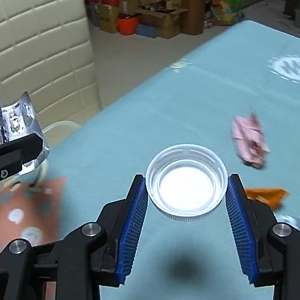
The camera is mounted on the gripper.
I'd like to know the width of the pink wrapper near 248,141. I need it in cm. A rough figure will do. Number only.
3

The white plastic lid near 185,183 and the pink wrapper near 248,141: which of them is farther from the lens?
pink wrapper

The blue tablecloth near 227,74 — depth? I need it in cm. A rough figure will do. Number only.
36

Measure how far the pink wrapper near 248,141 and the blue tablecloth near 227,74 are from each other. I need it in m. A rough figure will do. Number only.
0.15

